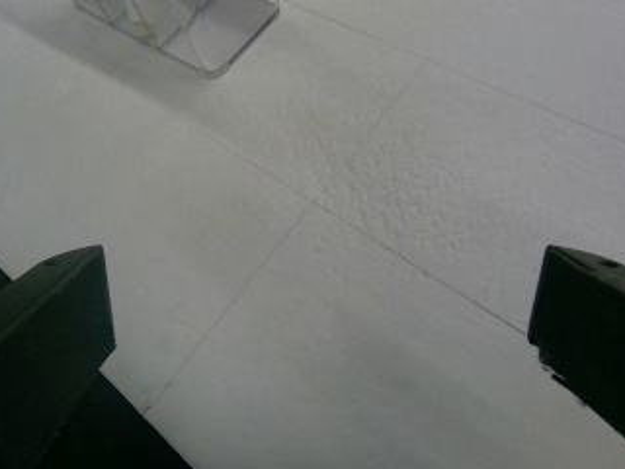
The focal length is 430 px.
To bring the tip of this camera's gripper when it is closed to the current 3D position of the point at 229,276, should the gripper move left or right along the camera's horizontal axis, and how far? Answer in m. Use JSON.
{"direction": "left", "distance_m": 0.035}

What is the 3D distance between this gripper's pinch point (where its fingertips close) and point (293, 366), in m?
0.064

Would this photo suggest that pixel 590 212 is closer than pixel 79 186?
Yes

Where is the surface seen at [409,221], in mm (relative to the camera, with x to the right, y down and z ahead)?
(39, -5, 177)

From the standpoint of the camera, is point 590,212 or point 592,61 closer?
point 590,212

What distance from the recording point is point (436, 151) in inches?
7.42

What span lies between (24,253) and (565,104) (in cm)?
25.4

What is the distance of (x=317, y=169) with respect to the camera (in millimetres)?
191

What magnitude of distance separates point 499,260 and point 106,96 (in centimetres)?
20.9

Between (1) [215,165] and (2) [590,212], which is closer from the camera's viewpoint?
(2) [590,212]

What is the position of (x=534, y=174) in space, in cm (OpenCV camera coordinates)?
(9.0, -2.4, 18.0)

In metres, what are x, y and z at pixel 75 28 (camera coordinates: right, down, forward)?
(-0.144, -0.125, 0.246)

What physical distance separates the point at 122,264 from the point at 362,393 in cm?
11.5

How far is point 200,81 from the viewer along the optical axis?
21.9 cm

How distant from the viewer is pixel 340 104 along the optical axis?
0.203m

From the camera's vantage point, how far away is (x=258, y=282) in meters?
0.174

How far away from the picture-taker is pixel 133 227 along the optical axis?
0.622ft

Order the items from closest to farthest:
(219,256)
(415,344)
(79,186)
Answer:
(415,344) → (219,256) → (79,186)

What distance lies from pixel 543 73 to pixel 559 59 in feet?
0.035

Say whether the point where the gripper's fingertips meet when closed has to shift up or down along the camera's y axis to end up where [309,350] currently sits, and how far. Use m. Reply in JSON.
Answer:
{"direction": "down", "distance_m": 0.038}

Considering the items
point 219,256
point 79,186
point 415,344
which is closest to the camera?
point 415,344

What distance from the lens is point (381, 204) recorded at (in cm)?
18.1

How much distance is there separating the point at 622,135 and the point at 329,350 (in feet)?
0.488

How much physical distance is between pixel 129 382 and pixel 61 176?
0.111 meters

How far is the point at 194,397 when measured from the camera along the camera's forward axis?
159 millimetres

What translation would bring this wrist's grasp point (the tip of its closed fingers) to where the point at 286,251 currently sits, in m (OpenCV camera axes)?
(-0.011, 0.001, 0.065)

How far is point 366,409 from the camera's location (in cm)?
15.2
